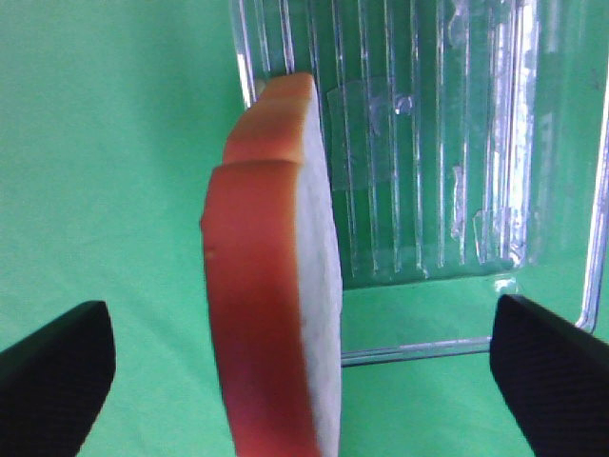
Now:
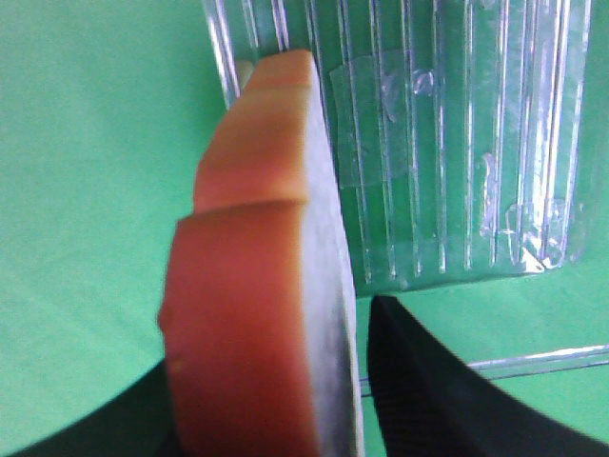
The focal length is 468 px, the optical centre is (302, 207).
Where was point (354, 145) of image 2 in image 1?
[345, 153]
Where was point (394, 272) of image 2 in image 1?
[377, 267]
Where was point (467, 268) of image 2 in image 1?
[440, 265]
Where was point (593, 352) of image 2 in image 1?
hidden
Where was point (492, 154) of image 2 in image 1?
[460, 167]
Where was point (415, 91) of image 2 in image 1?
[396, 111]
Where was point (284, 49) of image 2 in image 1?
[290, 73]
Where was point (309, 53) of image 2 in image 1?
[311, 76]
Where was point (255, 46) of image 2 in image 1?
[267, 69]
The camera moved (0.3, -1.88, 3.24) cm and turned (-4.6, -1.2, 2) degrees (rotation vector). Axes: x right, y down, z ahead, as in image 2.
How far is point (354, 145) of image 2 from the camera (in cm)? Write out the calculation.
Same point in image 1: (345, 153)
Lens distortion: small
Without the rotation = (345, 153) rotated by (4.6, 1.2, -2) degrees = (353, 113)
Shift in y = 113 - 145 = -32 px
Pixels from centre = 113 - 207 = -94 px
Depth = (focal length * move down - pixels from centre * move ahead) / shift = (468 * (-1.88) - (-94) * 3.24) / (-32) = (-879.84 - (-304.56)) / (-32) = -575.28 / (-32) = 18.0 cm
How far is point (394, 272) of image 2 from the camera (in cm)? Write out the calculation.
Same point in image 1: (377, 267)
Lens distortion: small
Without the rotation = (377, 267) rotated by (4.6, 1.2, -2) degrees = (388, 226)
Shift in y = 226 - 272 = -46 px
Pixels from centre = 226 - 207 = 19 px
Depth = (focal length * move down - pixels from centre * move ahead) / shift = (468 * (-1.88) - 19 * 3.24) / (-46) = (-879.84 - 61.56) / (-46) = -941.4 / (-46) = 20.5 cm
